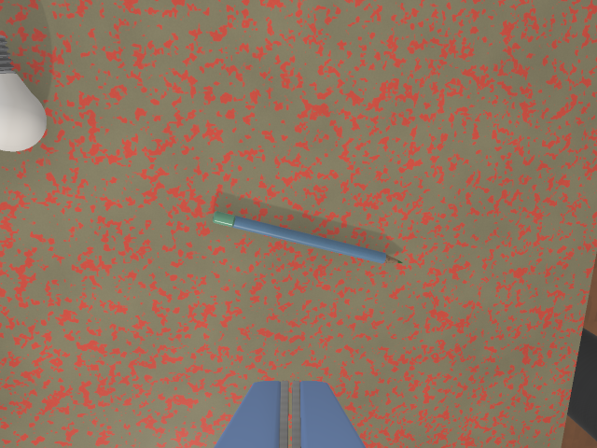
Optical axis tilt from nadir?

18°.

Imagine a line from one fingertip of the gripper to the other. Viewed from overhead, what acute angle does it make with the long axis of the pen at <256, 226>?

16°.

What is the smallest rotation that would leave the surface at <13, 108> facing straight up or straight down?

34°.

